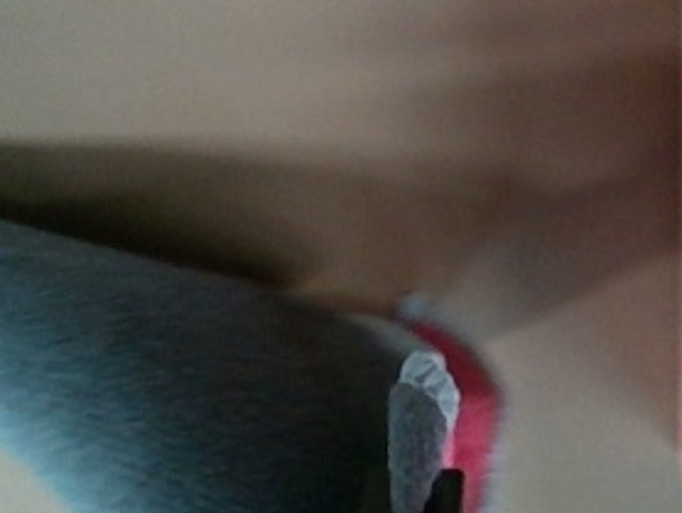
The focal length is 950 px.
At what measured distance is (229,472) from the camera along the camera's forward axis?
7.22 inches

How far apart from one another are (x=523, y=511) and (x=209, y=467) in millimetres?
195

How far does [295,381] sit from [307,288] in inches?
3.42

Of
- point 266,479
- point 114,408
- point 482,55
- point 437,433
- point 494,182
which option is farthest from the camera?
point 494,182

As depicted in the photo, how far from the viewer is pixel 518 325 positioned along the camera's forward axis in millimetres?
292

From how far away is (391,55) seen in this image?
237 mm

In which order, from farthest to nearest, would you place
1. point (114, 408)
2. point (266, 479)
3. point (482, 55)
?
point (482, 55) > point (114, 408) > point (266, 479)

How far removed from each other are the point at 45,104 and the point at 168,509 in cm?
11.4

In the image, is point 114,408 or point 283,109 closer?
point 114,408

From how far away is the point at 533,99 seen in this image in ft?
0.80

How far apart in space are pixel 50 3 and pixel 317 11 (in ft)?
0.20

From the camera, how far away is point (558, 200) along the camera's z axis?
26.3 cm

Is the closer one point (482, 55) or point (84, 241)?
point (482, 55)

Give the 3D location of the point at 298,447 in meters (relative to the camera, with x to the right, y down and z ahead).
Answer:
(-0.007, 0.035, 0.184)

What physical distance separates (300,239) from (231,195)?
0.077 ft

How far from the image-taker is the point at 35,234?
0.839ft

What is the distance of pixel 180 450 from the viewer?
0.627 feet

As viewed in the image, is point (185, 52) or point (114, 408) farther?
point (185, 52)

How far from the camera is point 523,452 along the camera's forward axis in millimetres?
330

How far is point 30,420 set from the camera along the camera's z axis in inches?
8.52

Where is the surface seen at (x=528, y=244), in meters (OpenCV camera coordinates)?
(0.055, -0.004, 0.273)

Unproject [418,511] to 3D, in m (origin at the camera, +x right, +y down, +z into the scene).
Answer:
(0.012, 0.038, 0.146)
